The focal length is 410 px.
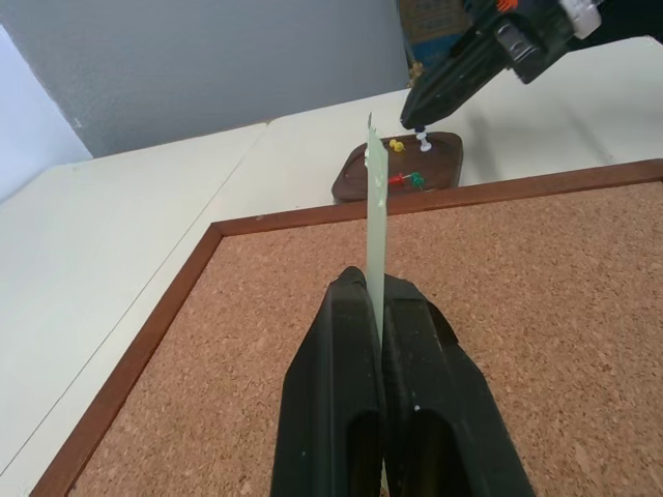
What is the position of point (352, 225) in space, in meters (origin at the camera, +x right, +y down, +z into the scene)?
(0.013, -0.016, 0.254)

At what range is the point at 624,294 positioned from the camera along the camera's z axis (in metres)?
0.160

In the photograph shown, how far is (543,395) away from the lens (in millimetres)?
140

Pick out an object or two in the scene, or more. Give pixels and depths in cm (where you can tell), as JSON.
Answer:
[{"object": "pale green note", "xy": [375, 196]}, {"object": "white pushpin", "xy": [425, 147], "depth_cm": 30.7}]

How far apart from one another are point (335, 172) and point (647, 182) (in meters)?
0.215

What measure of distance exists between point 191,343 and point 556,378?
16.7 cm

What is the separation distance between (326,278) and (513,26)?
0.559ft

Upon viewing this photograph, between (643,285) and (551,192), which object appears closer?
(643,285)

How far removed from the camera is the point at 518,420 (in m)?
0.135

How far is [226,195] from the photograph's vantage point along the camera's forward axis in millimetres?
378

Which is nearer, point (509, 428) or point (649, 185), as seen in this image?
point (509, 428)

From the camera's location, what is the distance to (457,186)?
0.265 m

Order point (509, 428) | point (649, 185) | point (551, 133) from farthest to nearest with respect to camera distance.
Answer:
point (551, 133)
point (649, 185)
point (509, 428)

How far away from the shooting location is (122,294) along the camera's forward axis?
0.294m

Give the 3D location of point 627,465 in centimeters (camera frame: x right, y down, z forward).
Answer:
(8.6, 6.2, 11.7)

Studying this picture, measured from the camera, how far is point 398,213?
0.248m

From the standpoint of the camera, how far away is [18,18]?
0.632 metres

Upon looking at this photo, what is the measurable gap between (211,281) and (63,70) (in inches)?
25.61
